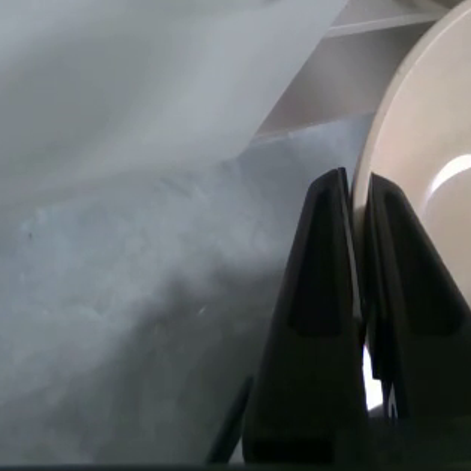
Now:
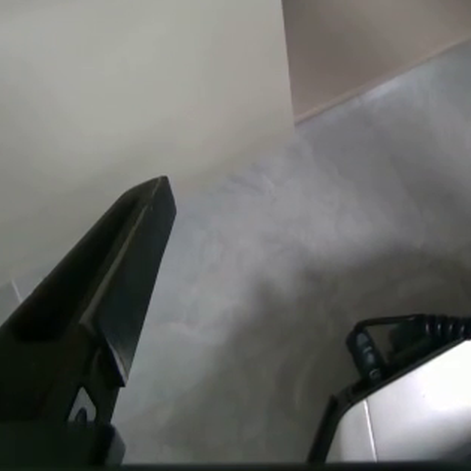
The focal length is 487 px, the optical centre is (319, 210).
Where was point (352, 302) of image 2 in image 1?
[254, 308]
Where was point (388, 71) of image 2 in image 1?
[326, 118]
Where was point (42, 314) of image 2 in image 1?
on the gripper
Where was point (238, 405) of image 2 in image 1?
[134, 393]
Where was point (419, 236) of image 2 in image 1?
hidden
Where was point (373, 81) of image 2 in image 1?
[313, 124]
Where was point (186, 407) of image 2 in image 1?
[80, 391]
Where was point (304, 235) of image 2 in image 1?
[221, 242]
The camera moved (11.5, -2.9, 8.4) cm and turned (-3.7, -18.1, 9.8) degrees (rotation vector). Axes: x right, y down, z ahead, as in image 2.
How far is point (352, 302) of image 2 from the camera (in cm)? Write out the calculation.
Match in image 1: (254, 308)
Lens distortion: small
Corrected for the turn = (254, 308) rotated by (3.7, 18.1, -9.8) degrees = (424, 273)
Shift in x = 424 − 352 = 72 px
Pixels from centre = 424 − 319 = 105 px
Depth = (focal length × move right − pixels from centre × move ahead) ÷ shift = (487 × 11.5 − 105 × 8.4) ÷ 72 = (5600.5 − 882) ÷ 72 = 4718.5 ÷ 72 = 65.5 cm
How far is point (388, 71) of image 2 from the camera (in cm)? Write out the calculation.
Match in image 1: (326, 118)
Lens distortion: small
Corrected for the turn = (326, 118) rotated by (3.7, 18.1, -9.8) degrees = (466, 66)
Shift in x = 466 − 388 = 78 px
Pixels from centre = 466 − 319 = 147 px
Depth = (focal length × move right − pixels from centre × move ahead) ÷ shift = (487 × 11.5 − 147 × 8.4) ÷ 78 = (5600.5 − 1234.8) ÷ 78 = 4365.7 ÷ 78 = 56.0 cm
